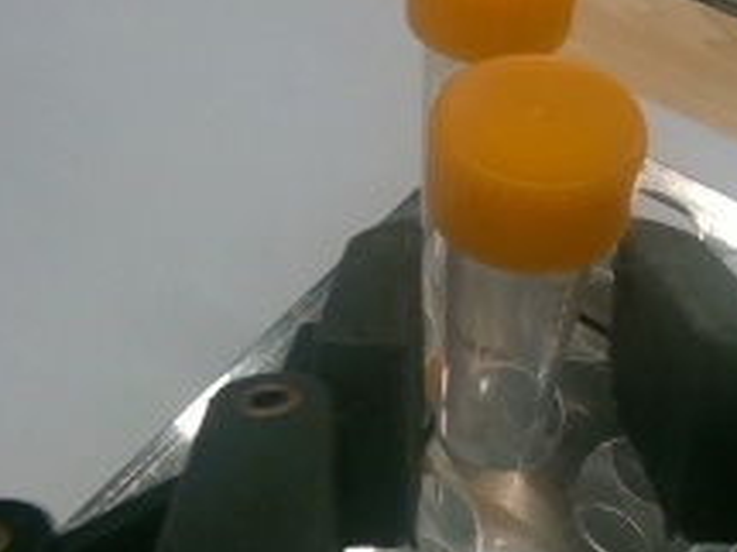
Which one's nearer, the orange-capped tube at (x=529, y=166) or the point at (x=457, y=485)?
The orange-capped tube at (x=529, y=166).
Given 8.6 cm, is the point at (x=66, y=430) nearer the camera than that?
No.
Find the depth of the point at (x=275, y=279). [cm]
21.9 cm.
